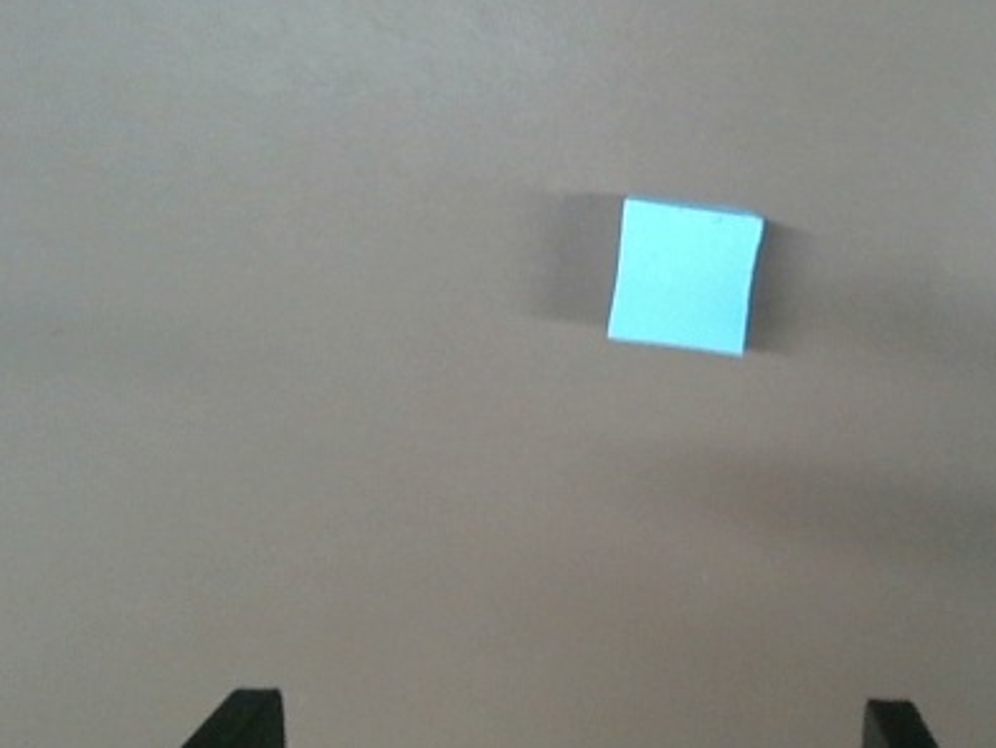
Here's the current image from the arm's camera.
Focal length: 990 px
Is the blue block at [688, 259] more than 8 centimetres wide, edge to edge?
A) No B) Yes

A)

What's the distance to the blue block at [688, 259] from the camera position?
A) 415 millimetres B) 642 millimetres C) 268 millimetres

A)

